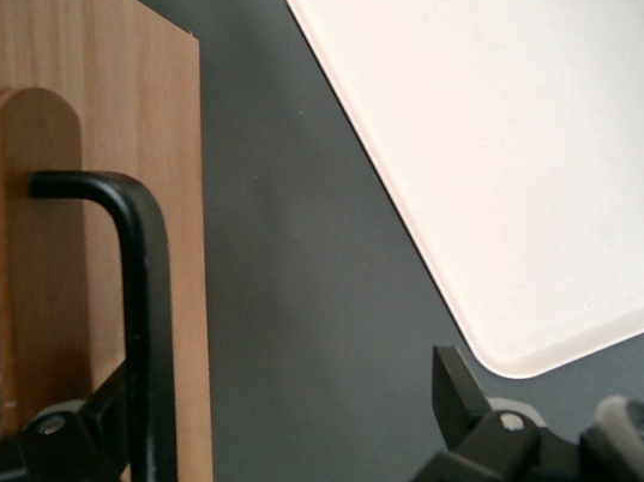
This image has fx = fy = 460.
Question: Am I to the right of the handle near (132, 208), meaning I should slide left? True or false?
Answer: true

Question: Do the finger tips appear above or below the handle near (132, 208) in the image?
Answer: In the image, the finger tips are below the handle near (132, 208).

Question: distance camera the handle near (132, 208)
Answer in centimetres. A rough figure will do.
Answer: It's 12 cm away.

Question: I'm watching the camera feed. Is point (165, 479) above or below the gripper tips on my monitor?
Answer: In the shot, point (165, 479) is below the gripper tips.

